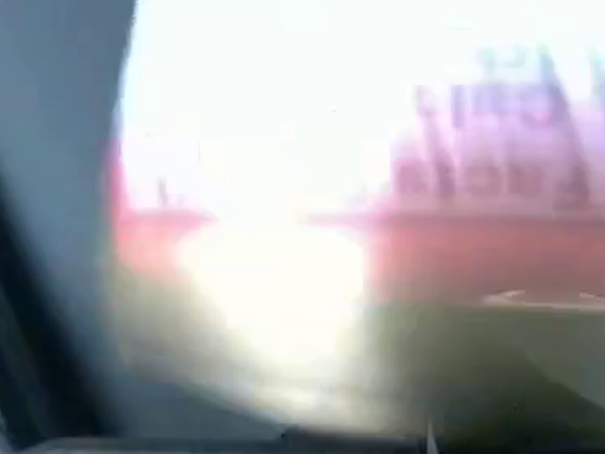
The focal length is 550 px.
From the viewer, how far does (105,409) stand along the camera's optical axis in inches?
5.33

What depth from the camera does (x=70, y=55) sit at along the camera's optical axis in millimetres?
125

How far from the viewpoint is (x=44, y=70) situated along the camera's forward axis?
0.418 feet

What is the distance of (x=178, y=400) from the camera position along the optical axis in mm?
130

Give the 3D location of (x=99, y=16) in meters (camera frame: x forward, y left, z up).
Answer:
(0.123, 0.043, 0.045)

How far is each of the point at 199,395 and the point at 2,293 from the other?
51 millimetres

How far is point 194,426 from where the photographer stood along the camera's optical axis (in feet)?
0.426

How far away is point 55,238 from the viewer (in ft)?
0.434

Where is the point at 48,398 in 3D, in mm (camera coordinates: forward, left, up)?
(132, 58, -39)

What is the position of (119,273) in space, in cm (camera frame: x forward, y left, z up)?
(12.9, 4.1, -1.1)

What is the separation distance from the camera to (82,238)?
0.428 ft

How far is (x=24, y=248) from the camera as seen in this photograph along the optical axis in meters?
0.135

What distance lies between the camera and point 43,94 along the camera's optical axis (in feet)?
0.421
